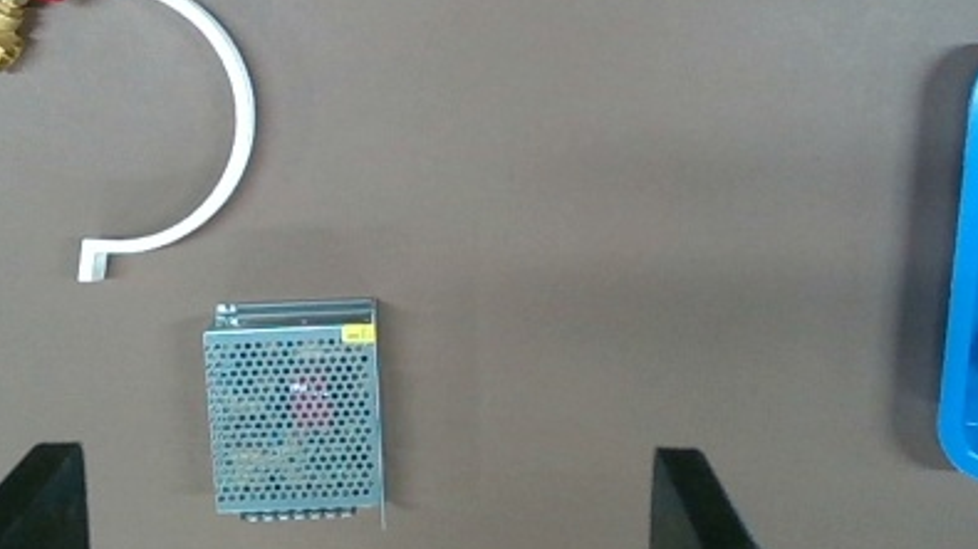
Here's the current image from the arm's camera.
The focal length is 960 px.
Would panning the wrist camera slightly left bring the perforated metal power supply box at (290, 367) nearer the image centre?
Yes
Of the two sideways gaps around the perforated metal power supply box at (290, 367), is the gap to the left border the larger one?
No
